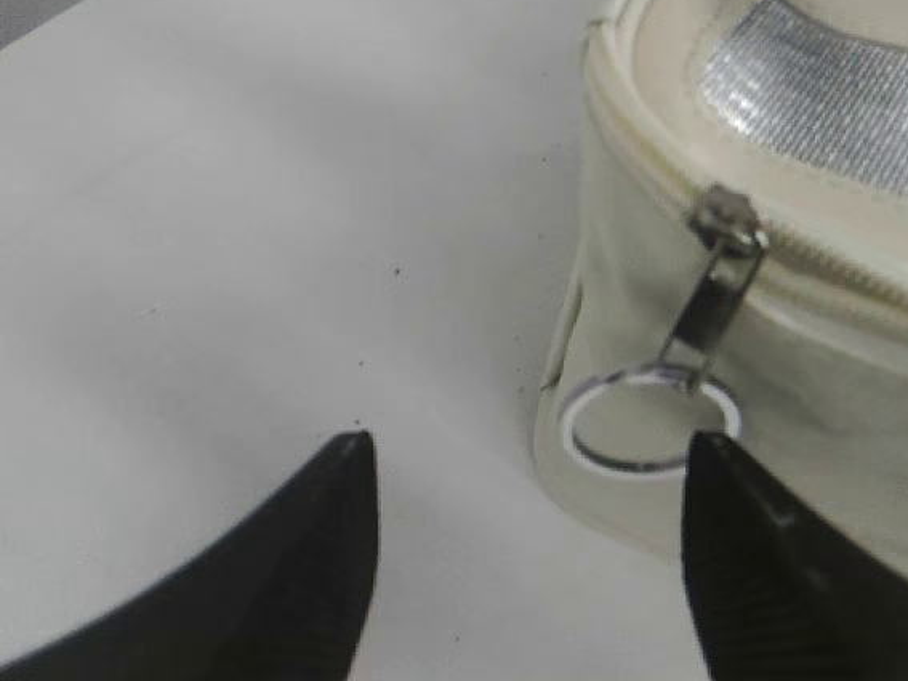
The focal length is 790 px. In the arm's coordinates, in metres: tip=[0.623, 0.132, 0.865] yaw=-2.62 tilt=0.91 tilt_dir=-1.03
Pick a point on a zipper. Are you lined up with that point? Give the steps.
Zipper: at (833, 273)
Going straight down, the gripper lands at: (529, 607)
Offset right in the picture ≈ 0.038 m
Offset up in the picture ≈ 0.020 m
Picture right, in the arm's axes = (cos(yaw), sin(yaw)) = (cos(-2.62), sin(-2.62)) = (-0.867, -0.498)
Picture up, in the arm's axes = (-sin(yaw), cos(yaw)) = (0.498, -0.867)
Move = offset right × picture right + offset up × picture up = 0.038 × (-0.867, -0.498) + 0.020 × (0.498, -0.867) = (-0.023, -0.036) m
Goal = tip + move = (0.623, 0.132) + (-0.023, -0.036) = (0.600, 0.096) m
Length of the move = √((-0.023)² + (-0.036)²) = 0.043 m
Lined up (within 0.02 m)? 0.043 ≥ 0.02, so no
